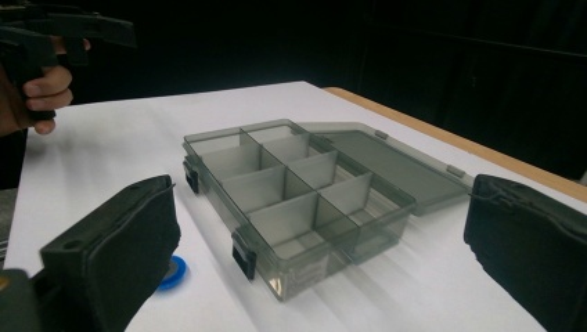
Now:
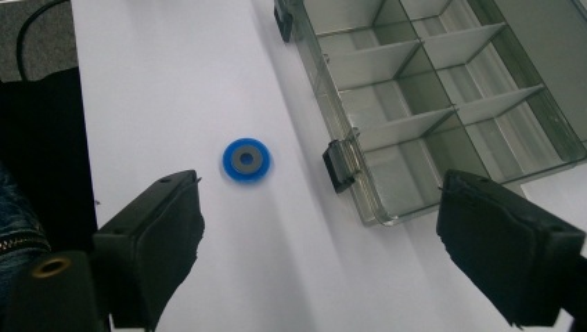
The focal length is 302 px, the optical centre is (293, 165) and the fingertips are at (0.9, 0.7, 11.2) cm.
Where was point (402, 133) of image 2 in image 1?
[291, 223]
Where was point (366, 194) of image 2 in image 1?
[266, 256]
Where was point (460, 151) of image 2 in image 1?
[342, 227]
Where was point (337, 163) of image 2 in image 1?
[240, 248]
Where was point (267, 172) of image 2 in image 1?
[185, 279]
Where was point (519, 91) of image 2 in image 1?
[358, 178]
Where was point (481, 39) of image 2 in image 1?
[329, 163]
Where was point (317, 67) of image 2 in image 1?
[219, 196]
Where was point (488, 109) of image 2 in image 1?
[349, 197]
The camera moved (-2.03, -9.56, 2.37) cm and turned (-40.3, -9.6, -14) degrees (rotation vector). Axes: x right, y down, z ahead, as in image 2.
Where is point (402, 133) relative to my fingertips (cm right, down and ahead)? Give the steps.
Same point in image 1: (291, 223)
Lens distortion: small
Corrected for the turn = (291, 223) rotated by (40.3, 9.6, 14) degrees = (360, 0)
Shift in y = 0 - 133 = -133 px
Pixels from centre = 0 - 165 = -165 px
Depth = (focal length * move down - pixels from centre * move ahead) / shift = (302 * (-9.56) - (-165) * 2.37) / (-133) = (-2887.12 - (-391.05)) / (-133) = -2496.07 / (-133) = 18.8 cm
Right of the camera = (x - centre x) * depth / focal length = (402 - 293) * 18.8 / 302 = 6.8 cm
Down from the camera = (y - centre y) * depth / focal length = (133 - 165) * 18.8 / 302 = -2.0 cm
From the fingertips = (right, down, depth) - fingertips = (6.8, -2.0, 18.8) - (0.9, 0.7, 11.2) = (5.9, -2.7, 7.6) cm
Would closing now pinch that exact spot? no
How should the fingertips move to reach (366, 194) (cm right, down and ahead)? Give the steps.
Same point in image 1: (266, 256)
Lens distortion: small
Corrected for the turn = (266, 256) rotated by (40.3, 9.6, 14) degrees = (324, 32)
Shift in y = 32 - 194 = -162 px
Pixels from centre = 32 - 165 = -133 px
Depth = (focal length * move down - pixels from centre * move ahead) / shift = (302 * (-9.56) - (-133) * 2.37) / (-162) = (-2887.12 - (-315.21)) / (-162) = -2571.91 / (-162) = 15.9 cm
Right of the camera = (x - centre x) * depth / focal length = (366 - 293) * 15.9 / 302 = 3.8 cm
Down from the camera = (y - centre y) * depth / focal length = (194 - 165) * 15.9 / 302 = 1.5 cm
From the fingertips = (right, down, depth) - fingertips = (3.8, 1.5, 15.9) - (0.9, 0.7, 11.2) = (2.9, 0.8, 4.7) cm
Would closing now pinch that exact spot? no
